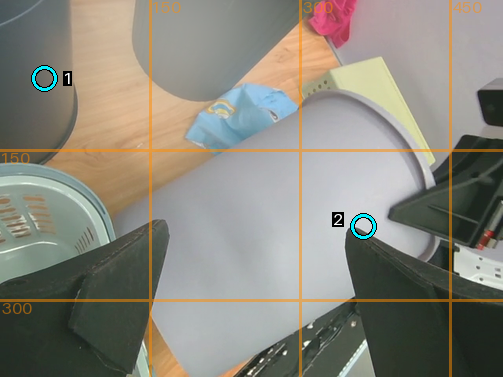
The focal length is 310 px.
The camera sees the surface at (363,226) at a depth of 269 mm.
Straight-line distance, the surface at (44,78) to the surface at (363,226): 302 mm.
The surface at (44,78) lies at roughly 257 mm from the camera.
